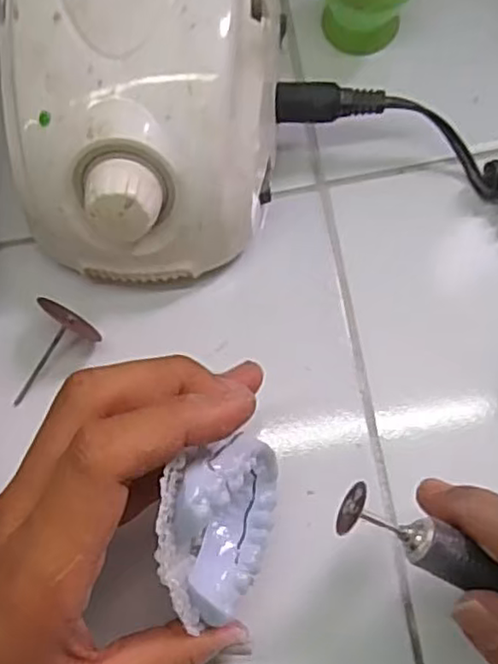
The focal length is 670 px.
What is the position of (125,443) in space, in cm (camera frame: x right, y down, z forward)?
(-3.5, 3.2, 18.6)

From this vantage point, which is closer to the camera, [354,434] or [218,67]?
[218,67]

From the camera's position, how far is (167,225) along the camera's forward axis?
0.904ft

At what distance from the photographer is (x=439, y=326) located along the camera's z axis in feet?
0.977

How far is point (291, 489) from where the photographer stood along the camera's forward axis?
0.277m

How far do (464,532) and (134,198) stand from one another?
160 mm

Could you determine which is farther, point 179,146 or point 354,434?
point 354,434

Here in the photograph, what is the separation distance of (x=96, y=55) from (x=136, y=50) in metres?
0.014

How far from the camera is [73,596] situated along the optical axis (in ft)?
0.624

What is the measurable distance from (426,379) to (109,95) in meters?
0.168

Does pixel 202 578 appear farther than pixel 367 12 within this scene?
No

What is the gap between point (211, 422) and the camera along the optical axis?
19.7 cm

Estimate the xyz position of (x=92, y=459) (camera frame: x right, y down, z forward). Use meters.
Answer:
(-0.044, 0.036, 0.185)

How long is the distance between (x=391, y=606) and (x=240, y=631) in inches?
2.63

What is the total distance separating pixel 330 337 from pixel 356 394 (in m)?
0.028

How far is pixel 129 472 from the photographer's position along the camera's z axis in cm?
18.7

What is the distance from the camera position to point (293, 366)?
0.295 metres

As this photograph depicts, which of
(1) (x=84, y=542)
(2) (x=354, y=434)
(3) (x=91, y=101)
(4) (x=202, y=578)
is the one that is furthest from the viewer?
(2) (x=354, y=434)

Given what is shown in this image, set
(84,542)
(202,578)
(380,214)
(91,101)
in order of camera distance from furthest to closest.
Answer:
(380,214) > (91,101) > (202,578) > (84,542)

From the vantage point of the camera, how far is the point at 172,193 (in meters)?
0.264

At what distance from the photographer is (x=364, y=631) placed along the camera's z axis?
261 millimetres

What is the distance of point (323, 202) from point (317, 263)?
0.030 meters

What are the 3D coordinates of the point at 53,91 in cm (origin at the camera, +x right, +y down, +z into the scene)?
(-7.1, -8.6, 25.5)
